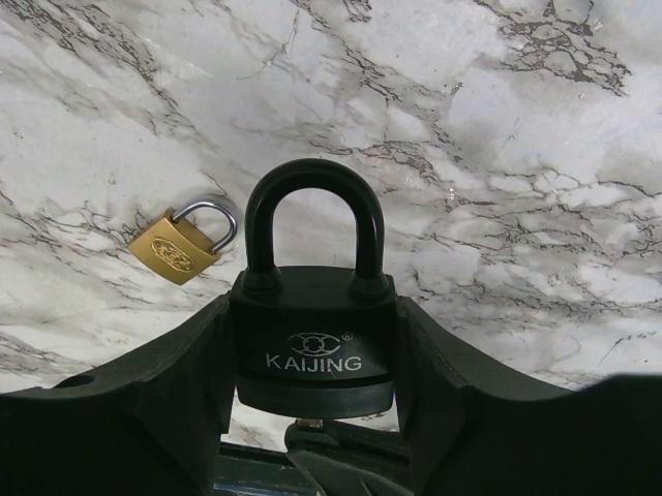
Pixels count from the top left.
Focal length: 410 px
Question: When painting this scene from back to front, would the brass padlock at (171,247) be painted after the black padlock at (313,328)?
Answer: No

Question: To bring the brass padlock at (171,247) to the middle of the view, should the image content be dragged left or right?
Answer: Right

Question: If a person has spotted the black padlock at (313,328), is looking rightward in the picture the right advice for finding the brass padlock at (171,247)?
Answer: No

